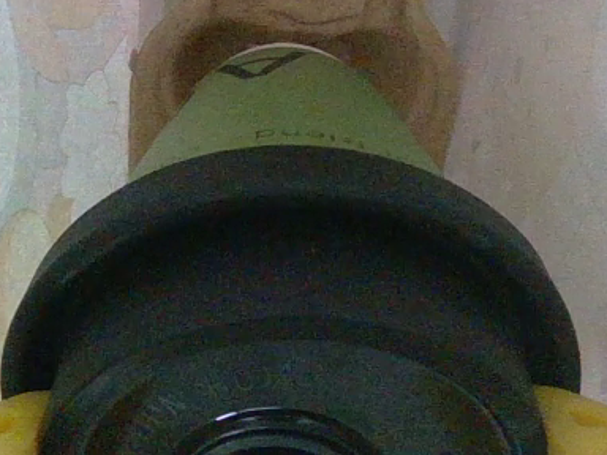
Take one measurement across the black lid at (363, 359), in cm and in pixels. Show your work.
Physical size ≈ 8.1 cm
Opposite edges: (4, 356), (577, 361)
Size in pixels = sqrt((577 - 4)^2 + (361 - 356)^2) = 573 px
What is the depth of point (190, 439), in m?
0.071
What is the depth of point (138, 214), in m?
0.075
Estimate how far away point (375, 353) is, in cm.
6.6
